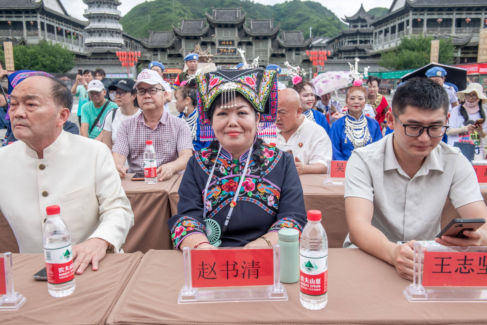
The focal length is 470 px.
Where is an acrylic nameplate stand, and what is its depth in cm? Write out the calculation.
Location: (232, 291)
Edges: (184, 283), (279, 279)
Apparent size = √((279 − 184)² + (283 − 279)²) = 95 px
Actual size ≈ 23.5 cm
Distance = focal length × actual size / apparent size = 470 × 23.5 / 95 = 116.3 cm
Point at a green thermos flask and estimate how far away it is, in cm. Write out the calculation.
Location: (289, 255)
Edges: (289, 228), (290, 282)
Apparent size = √((290 − 289)² + (282 − 228)²) = 54 px
Actual size ≈ 14.1 cm
Distance = focal length × actual size / apparent size = 470 × 14.1 / 54 = 122.7 cm
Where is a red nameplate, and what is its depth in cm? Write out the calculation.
Location: (232, 267)
Edges: (192, 268), (272, 267)
Apparent size = √((272 − 192)² + (268 − 267)²) = 80 px
Actual size ≈ 20.2 cm
Distance = focal length × actual size / apparent size = 470 × 20.2 / 80 = 118.7 cm
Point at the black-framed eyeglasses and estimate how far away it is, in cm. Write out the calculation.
Location: (420, 128)
Edges: (394, 118), (446, 131)
Apparent size = √((446 − 394)² + (131 − 118)²) = 54 px
Actual size ≈ 16.4 cm
Distance = focal length × actual size / apparent size = 470 × 16.4 / 54 = 142.7 cm
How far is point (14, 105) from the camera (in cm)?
148.0
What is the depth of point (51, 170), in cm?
155.5
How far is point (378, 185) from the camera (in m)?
1.566
